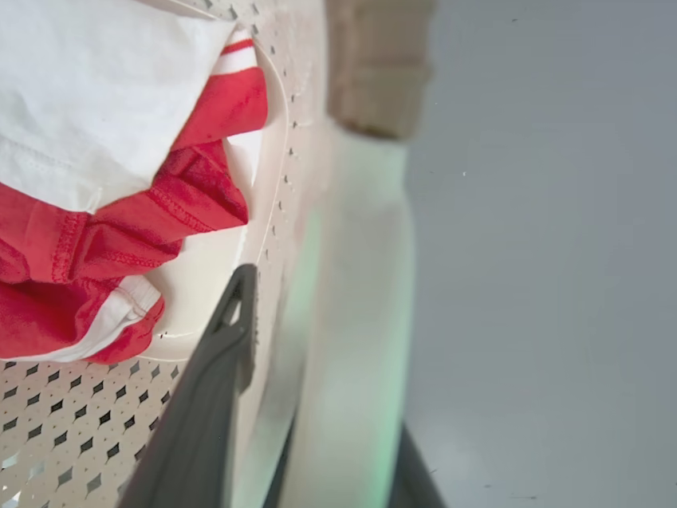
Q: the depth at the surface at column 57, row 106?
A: 143mm
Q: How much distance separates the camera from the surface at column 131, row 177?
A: 166mm
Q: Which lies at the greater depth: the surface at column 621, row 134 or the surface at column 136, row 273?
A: the surface at column 621, row 134
